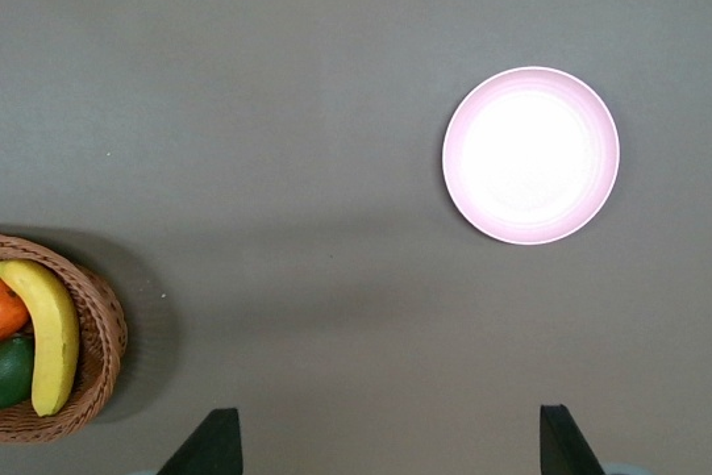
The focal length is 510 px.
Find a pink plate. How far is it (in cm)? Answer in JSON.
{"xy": [529, 155], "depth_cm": 58.0}
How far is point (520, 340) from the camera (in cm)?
62.4
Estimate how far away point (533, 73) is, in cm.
55.7
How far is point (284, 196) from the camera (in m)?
0.599
